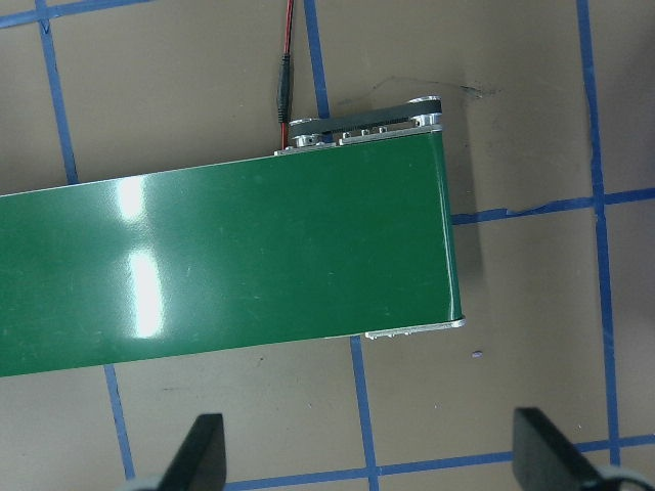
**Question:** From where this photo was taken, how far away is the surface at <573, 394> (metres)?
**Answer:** 0.456

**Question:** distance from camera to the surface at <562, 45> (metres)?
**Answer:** 0.418

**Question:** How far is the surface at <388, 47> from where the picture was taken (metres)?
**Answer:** 0.423

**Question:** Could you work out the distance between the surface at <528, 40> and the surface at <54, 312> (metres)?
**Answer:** 0.473

